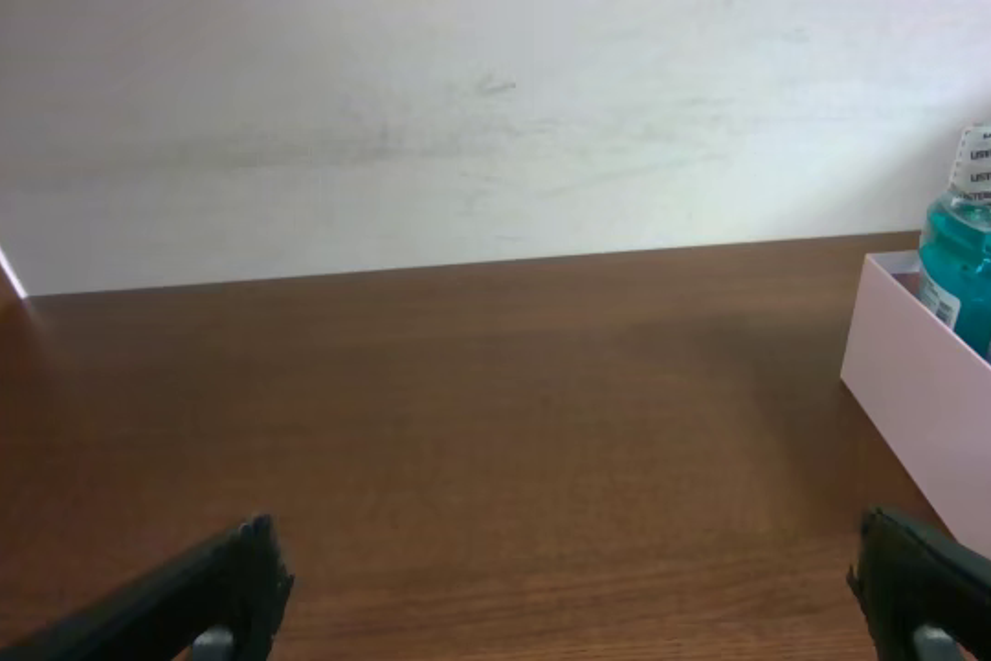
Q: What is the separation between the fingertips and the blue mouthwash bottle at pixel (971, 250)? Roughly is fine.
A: 29 centimetres
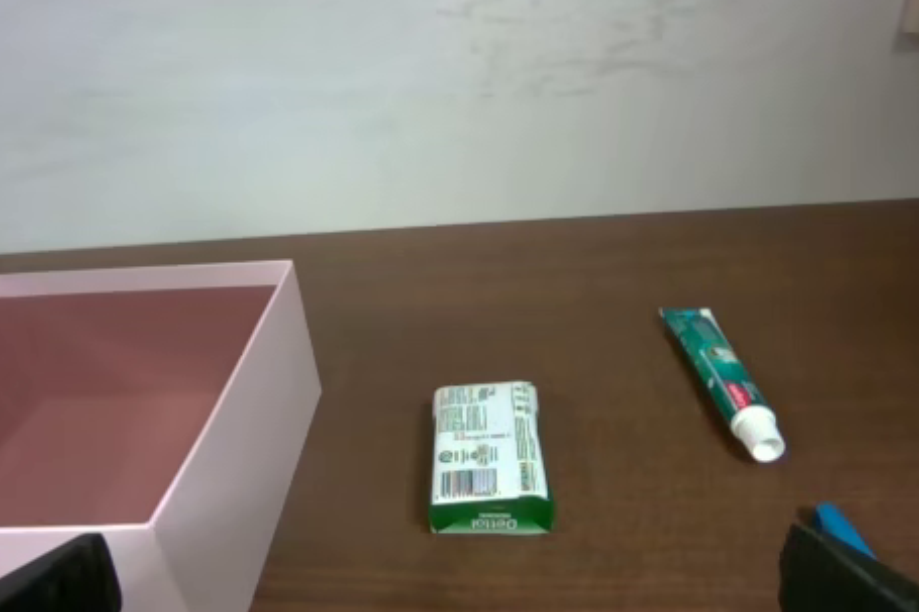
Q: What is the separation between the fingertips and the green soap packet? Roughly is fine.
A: 20 centimetres
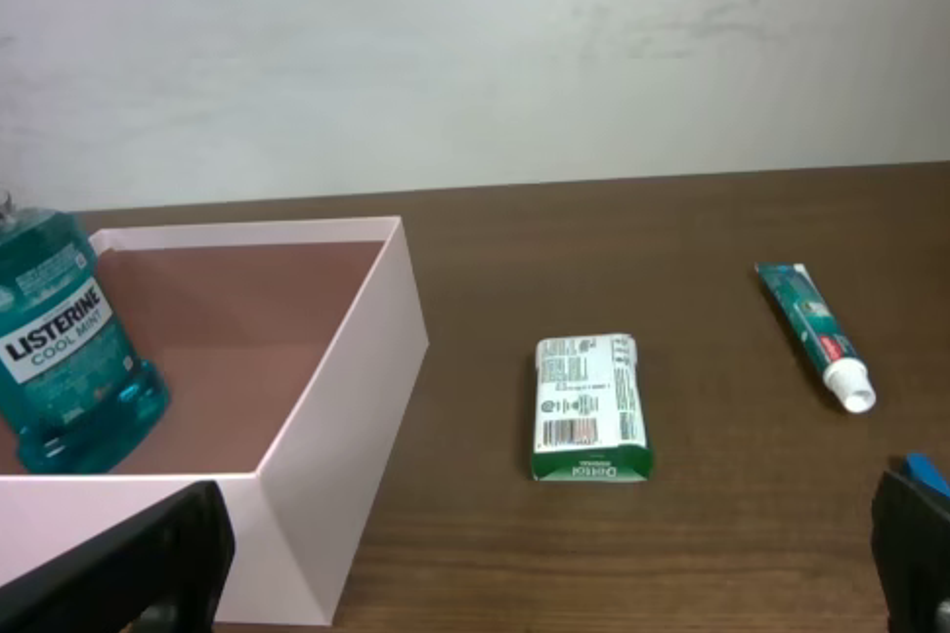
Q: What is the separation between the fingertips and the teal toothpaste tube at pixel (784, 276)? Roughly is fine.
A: 37 centimetres
